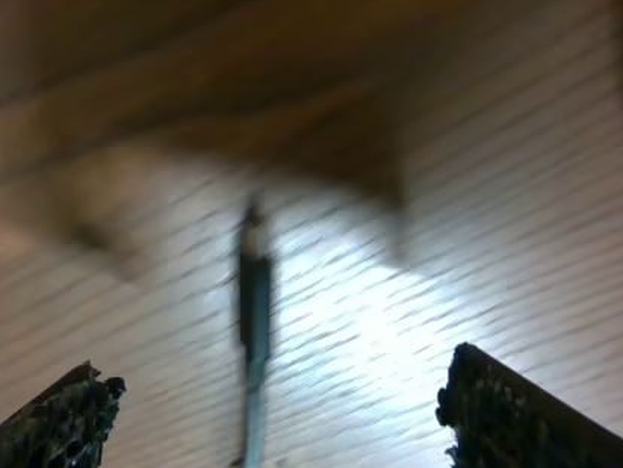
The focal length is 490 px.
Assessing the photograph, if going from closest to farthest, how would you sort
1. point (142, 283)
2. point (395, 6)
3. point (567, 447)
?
point (567, 447)
point (395, 6)
point (142, 283)

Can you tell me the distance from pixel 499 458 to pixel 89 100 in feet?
0.336

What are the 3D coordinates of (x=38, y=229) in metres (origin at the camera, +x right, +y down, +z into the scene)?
(-0.064, -0.001, 0.109)

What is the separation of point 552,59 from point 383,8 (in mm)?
35

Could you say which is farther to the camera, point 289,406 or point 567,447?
point 289,406

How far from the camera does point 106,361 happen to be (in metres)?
0.125

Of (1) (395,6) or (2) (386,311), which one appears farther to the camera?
(2) (386,311)

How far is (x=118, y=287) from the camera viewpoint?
116 millimetres

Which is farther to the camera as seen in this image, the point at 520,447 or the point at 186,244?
the point at 186,244

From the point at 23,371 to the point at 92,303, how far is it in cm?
3.2

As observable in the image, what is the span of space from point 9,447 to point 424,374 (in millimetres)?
96

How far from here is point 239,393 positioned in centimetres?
13.1

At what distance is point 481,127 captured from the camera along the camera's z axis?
104 mm

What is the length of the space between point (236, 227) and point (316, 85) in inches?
1.41

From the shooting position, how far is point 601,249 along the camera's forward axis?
11.7 centimetres

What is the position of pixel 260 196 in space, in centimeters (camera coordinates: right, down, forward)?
(-1.1, -0.8, 10.8)

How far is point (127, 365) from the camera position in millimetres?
126

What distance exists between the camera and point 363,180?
10.8 cm

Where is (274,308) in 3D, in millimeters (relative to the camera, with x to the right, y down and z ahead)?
(-9, 18, 120)

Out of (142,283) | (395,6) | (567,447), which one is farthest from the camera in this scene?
(142,283)

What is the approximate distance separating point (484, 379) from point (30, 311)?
4.14 inches

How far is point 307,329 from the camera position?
0.404ft

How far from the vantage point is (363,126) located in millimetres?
103
